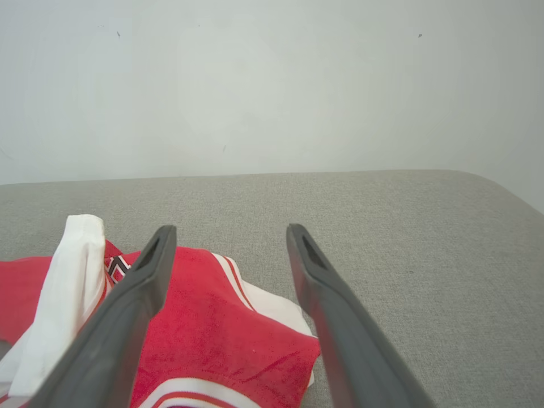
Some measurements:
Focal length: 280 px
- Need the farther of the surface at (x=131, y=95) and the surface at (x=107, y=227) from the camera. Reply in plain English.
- Between the surface at (x=131, y=95) and the surface at (x=107, y=227), the greater distance from the camera belongs to the surface at (x=131, y=95).
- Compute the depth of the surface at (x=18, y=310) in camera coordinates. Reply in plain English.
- The distance from the camera to the surface at (x=18, y=310) is 18 centimeters.
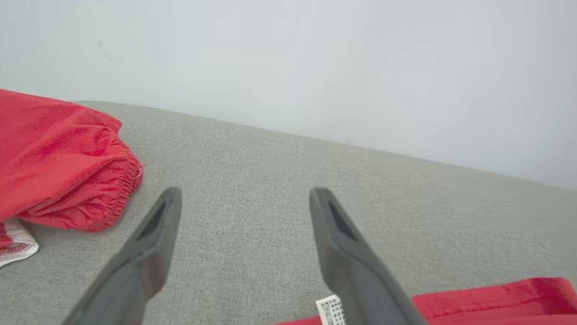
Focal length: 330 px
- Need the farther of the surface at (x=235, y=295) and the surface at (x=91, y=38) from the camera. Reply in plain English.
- Between the surface at (x=235, y=295) and the surface at (x=91, y=38), the greater distance from the camera belongs to the surface at (x=91, y=38).
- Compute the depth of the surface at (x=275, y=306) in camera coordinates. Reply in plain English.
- The distance from the camera to the surface at (x=275, y=306) is 20 centimeters.
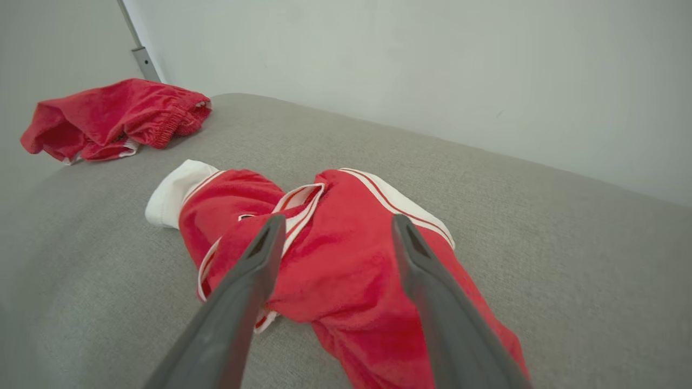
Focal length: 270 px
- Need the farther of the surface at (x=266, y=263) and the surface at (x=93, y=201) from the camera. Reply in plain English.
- Between the surface at (x=266, y=263) and the surface at (x=93, y=201), the greater distance from the camera belongs to the surface at (x=93, y=201).
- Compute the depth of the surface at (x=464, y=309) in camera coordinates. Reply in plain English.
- The distance from the camera to the surface at (x=464, y=309) is 7 centimeters.
